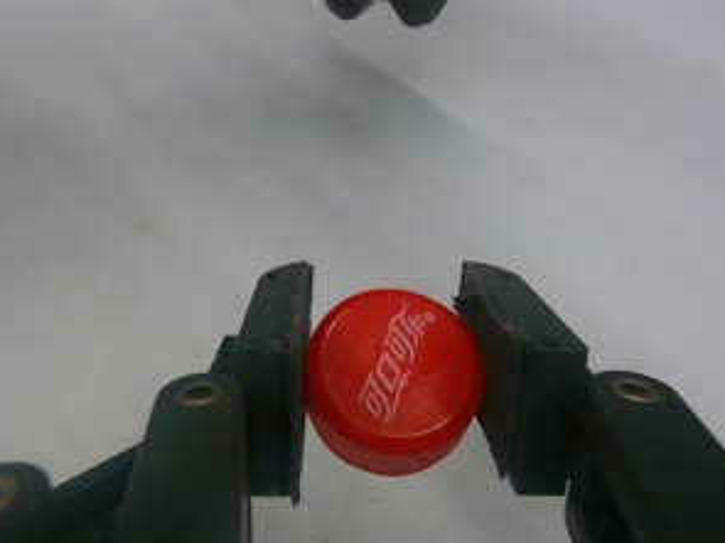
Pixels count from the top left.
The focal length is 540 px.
the spot at pixel (205,178) depth value	216 mm
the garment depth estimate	not found
the red cap depth from viewpoint	85 mm
